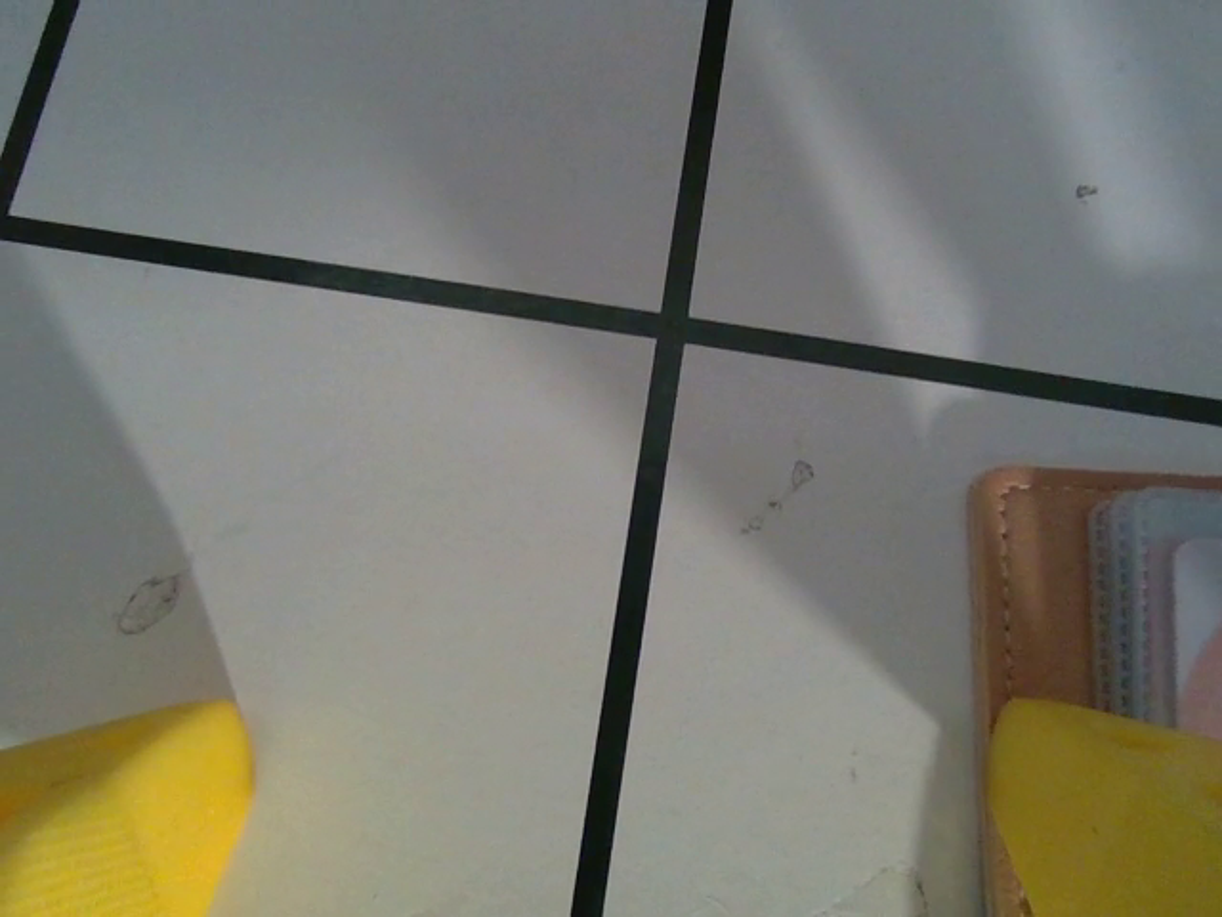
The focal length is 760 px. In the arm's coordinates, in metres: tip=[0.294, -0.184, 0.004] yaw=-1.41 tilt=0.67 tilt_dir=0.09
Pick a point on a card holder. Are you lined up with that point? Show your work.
Card holder: at (1028, 514)
Going straight down, the gripper lands at: (617, 735)
Offset right in the image ≈ 0.055 m
Offset up in the image ≈ 0.029 m
Image right, in the arm's axes = (cos(yaw), sin(yaw)) = (cos(-1.41), sin(-1.41)) = (0.160, -0.987)
Image up, in the arm's axes = (-sin(yaw), cos(yaw)) = (0.987, 0.160)
Move = offset right × image right + offset up × image up = 0.055 × (0.160, -0.987) + 0.029 × (0.987, 0.160) = (0.037, -0.050) m
New position = tip + move = (0.294, -0.184) + (0.037, -0.050) = (0.331, -0.234) m
Length of the move = √(0.037² + (-0.050)²) = 0.062 m
Lined up (within 0.02 m)? 0.062 ≥ 0.02, so no
